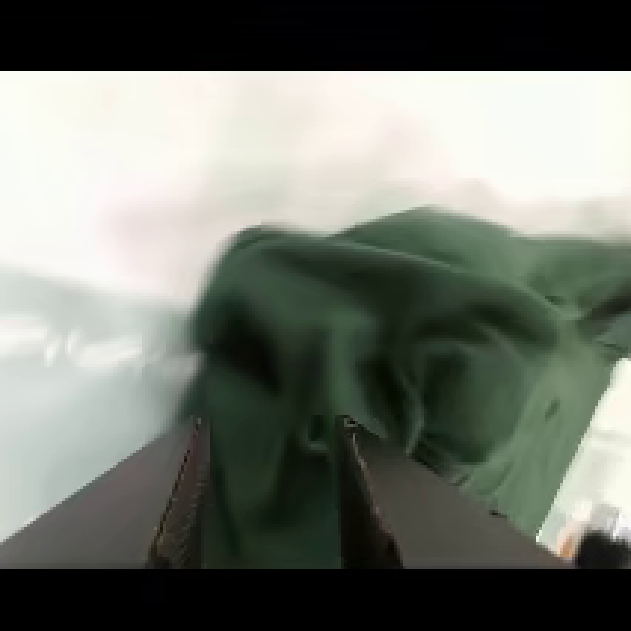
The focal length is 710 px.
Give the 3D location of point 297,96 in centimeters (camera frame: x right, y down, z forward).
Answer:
(-0.6, -7.9, 25.7)

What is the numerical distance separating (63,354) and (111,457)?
0.05m

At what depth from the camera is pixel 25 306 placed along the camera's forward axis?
0.20 m

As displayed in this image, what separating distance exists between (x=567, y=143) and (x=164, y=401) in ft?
0.99

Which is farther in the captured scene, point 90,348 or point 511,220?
point 511,220

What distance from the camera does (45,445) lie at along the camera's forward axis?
22.2 centimetres

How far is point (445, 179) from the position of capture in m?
0.35

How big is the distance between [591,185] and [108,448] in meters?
0.37

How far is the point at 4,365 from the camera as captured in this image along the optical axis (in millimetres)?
203

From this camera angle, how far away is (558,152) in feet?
1.41

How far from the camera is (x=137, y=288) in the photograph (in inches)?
9.08

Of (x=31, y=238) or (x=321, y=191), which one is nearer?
(x=31, y=238)

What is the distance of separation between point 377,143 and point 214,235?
0.09 meters

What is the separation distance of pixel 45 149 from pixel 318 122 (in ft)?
0.36

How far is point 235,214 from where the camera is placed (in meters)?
0.25

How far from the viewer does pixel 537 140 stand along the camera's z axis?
406 mm

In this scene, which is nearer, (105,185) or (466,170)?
(105,185)

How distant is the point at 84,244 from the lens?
8.31 inches

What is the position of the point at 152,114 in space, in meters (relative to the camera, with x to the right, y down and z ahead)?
(-0.049, -0.061, 0.214)

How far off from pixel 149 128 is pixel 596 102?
1.083 ft

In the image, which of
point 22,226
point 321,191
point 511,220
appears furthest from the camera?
point 511,220

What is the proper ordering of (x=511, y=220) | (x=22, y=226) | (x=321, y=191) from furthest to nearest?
(x=511, y=220)
(x=321, y=191)
(x=22, y=226)

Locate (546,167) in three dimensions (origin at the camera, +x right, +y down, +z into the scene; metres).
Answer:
(0.135, -0.086, 0.423)
